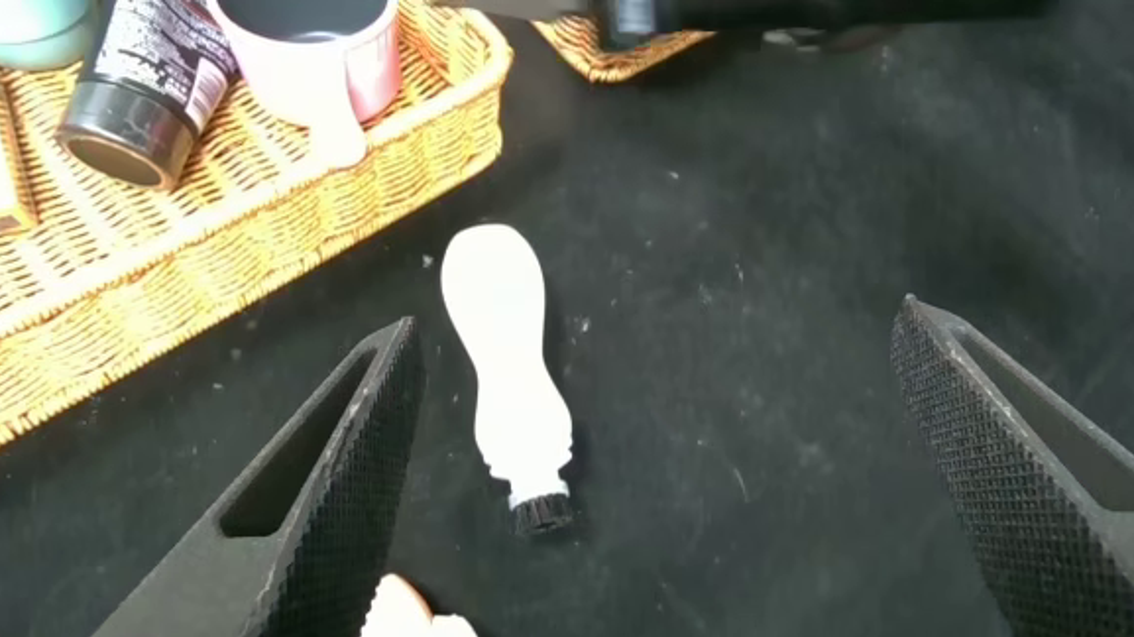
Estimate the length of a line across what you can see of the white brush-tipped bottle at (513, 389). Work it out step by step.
Actual size ≈ 14.7 cm
Edge pixels: (481, 227), (542, 530)
Size in pixels = √((542 − 481)² + (530 − 227)²) = 309 px
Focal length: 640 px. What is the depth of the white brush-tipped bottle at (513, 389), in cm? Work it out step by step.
Depth = focal length × actual size ÷ size in pixels = 640 × 14.7 ÷ 309 = 30.4 cm
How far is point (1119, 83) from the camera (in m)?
0.519
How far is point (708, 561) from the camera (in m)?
0.298
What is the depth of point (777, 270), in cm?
37.9
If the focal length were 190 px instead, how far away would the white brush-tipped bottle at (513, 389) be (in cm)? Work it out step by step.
Depth = focal length × actual size ÷ size in pixels = 190 × 14.7 ÷ 309 = 9.0 cm
